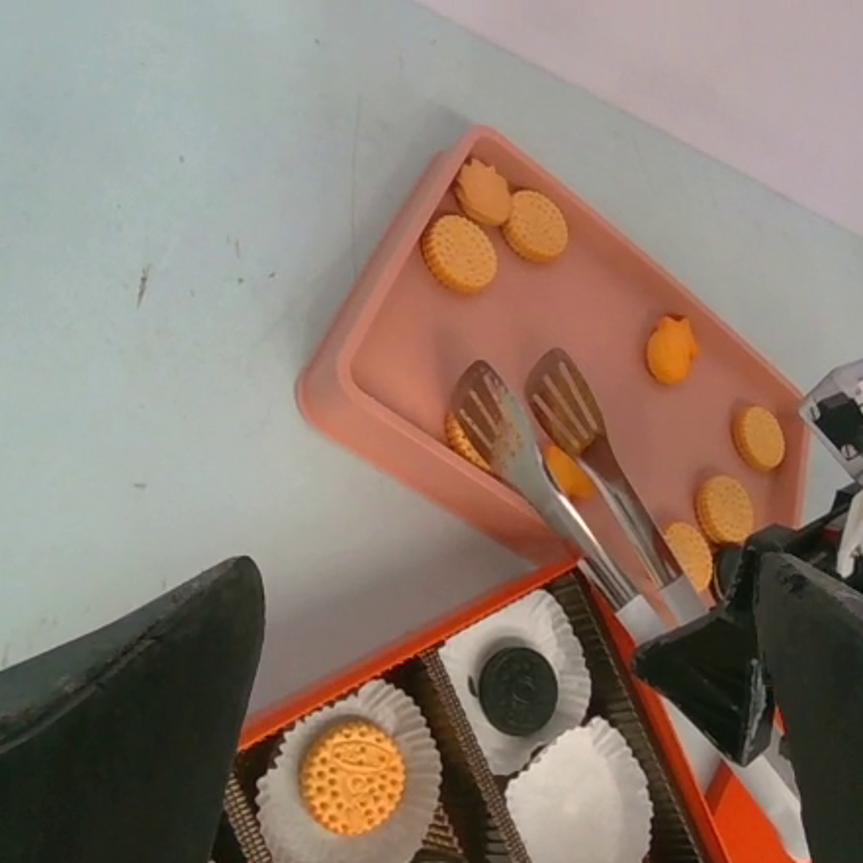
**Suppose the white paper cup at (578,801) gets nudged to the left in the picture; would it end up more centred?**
yes

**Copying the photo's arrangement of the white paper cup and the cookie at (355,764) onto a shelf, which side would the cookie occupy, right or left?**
left

